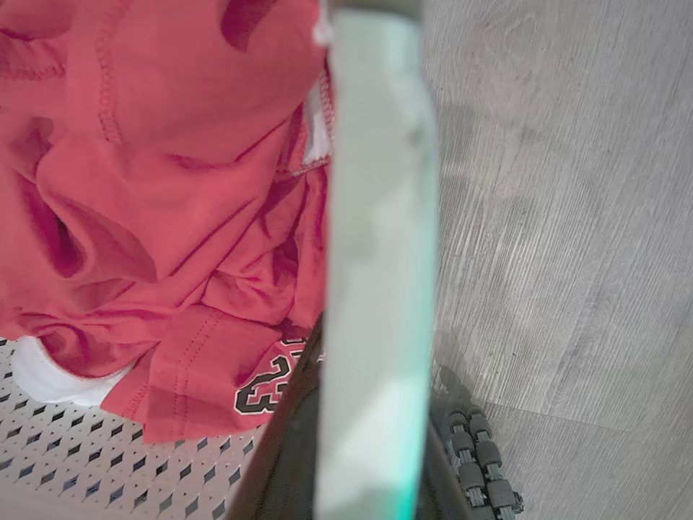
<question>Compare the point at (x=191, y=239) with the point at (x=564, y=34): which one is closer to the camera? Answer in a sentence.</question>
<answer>The point at (x=191, y=239) sits closer.</answer>
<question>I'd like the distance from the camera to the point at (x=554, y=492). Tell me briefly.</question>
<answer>Looks like 47.3 cm.</answer>
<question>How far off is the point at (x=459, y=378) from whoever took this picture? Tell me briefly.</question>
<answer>Close to 44.0 cm.</answer>
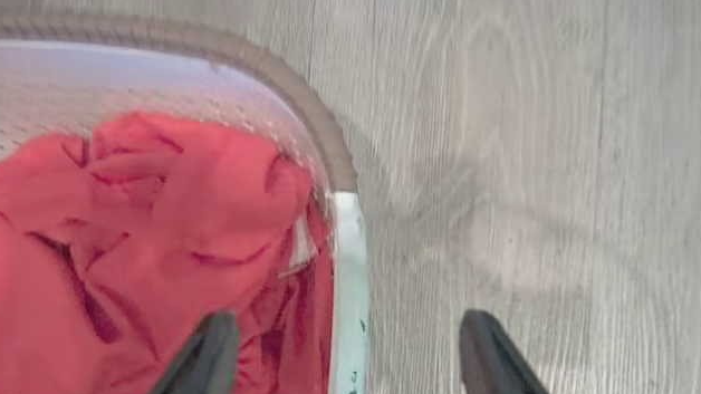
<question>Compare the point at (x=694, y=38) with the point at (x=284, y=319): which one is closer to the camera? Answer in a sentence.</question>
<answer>The point at (x=284, y=319) sits closer.</answer>
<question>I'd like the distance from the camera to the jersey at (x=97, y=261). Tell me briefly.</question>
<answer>Looks like 28.9 cm.</answer>
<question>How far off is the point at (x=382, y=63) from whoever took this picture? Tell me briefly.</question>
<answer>Close to 38.9 cm.</answer>
